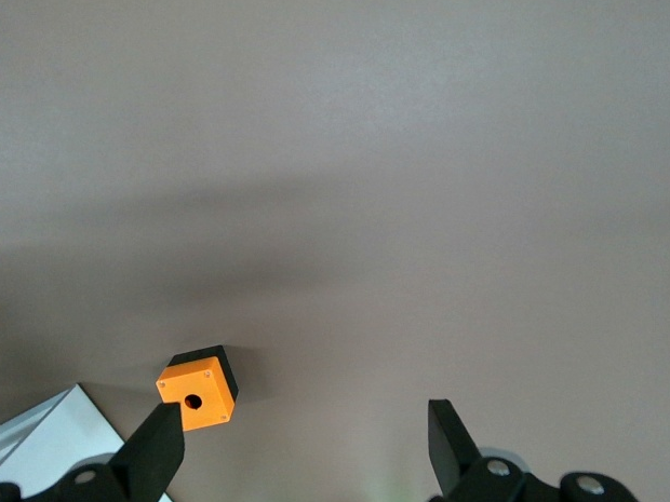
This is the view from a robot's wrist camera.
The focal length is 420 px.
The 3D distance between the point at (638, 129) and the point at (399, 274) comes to 13 in.
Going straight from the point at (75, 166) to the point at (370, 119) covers 14 in.
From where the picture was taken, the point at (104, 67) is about 18 in away.
